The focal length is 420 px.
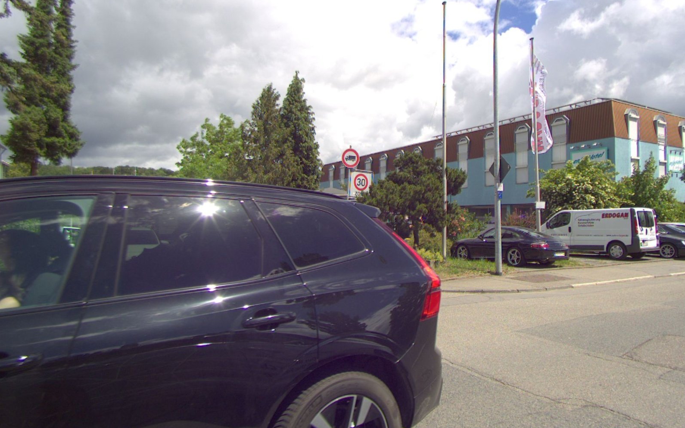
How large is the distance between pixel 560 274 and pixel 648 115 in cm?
3445

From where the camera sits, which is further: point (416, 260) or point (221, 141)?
point (221, 141)

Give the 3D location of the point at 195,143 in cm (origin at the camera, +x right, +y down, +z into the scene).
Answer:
(-1381, -635, 3989)

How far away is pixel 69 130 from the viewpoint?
18.5 metres

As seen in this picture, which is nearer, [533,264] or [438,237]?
[438,237]

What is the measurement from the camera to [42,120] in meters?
17.9

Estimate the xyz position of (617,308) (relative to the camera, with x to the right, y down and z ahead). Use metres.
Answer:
(4.71, 1.57, 7.25)

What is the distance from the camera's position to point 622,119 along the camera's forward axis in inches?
1351

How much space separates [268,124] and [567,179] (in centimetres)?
1956

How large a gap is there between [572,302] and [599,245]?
10.7 meters

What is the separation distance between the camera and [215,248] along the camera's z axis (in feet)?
7.19

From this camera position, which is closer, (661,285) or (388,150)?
(661,285)

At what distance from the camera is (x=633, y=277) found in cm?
1152

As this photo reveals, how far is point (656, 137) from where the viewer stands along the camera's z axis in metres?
37.0

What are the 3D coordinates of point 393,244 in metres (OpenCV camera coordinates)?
(0.29, 0.17, 2.39)

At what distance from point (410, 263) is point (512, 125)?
140 ft

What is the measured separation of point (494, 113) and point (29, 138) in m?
17.6

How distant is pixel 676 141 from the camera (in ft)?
128

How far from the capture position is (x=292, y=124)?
3135cm

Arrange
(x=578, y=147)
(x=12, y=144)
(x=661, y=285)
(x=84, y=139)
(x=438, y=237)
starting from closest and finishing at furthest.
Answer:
1. (x=438, y=237)
2. (x=661, y=285)
3. (x=12, y=144)
4. (x=84, y=139)
5. (x=578, y=147)

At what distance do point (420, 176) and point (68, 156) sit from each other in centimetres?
1557

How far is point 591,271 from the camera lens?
1227cm

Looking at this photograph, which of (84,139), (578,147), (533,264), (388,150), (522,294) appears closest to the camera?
(522,294)
